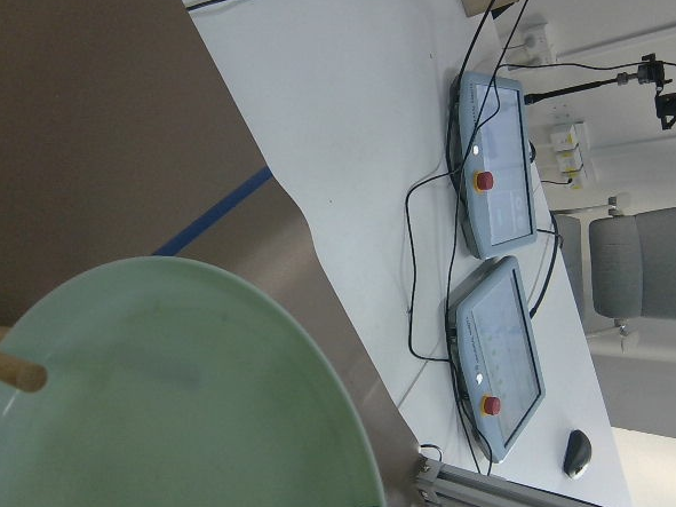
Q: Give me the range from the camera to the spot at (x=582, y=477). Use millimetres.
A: 1194 millimetres.
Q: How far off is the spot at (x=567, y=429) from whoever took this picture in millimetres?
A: 1142 millimetres.
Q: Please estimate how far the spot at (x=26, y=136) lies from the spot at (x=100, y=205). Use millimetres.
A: 57 millimetres.
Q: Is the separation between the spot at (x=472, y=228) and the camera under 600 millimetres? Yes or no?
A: No.
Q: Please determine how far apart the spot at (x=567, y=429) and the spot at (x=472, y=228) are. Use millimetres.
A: 591 millimetres.
